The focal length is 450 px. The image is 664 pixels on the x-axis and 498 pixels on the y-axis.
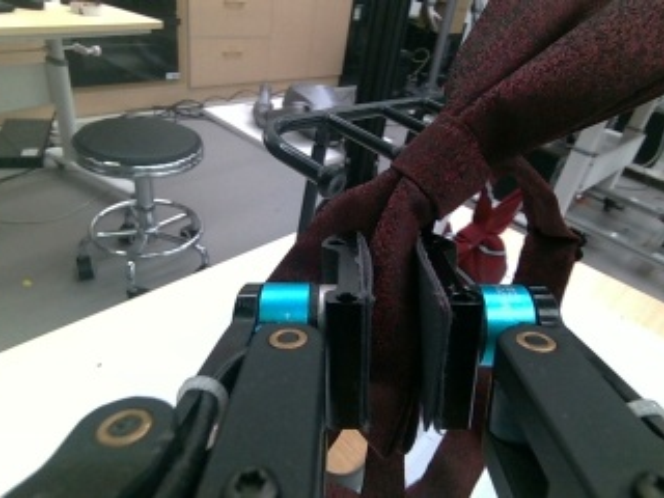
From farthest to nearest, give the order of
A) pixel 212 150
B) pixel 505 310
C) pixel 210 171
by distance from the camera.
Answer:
pixel 212 150, pixel 210 171, pixel 505 310

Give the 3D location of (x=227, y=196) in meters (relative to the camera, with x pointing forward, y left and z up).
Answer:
(1.897, 0.437, 0.221)

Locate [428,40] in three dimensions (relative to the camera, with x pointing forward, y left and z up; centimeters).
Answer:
(347.7, -75.1, 162.2)

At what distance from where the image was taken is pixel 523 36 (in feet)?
0.310

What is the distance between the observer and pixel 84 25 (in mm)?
1176

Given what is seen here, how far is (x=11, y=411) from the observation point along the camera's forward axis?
274mm

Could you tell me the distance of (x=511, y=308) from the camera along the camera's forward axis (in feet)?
0.251

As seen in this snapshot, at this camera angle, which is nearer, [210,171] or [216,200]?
[216,200]

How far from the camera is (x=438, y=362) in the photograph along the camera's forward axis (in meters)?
0.079

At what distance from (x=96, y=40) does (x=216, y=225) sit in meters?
1.252

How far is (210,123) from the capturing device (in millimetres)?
2537

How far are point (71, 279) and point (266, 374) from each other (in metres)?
1.465

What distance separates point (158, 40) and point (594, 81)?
2715mm

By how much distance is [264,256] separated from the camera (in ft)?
1.565

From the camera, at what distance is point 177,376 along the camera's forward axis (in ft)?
1.024

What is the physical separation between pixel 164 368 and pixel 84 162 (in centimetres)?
93.9

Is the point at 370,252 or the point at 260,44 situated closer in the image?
the point at 370,252
